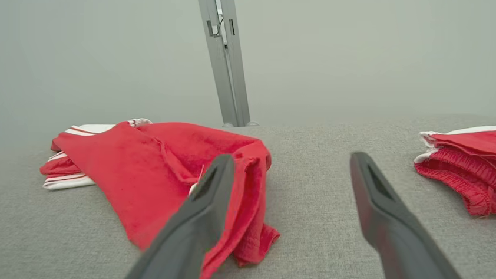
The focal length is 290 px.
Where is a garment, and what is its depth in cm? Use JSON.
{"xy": [158, 175], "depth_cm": 30.8}
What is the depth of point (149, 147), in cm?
33.4
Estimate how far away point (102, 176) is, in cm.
31.6
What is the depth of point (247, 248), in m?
0.235
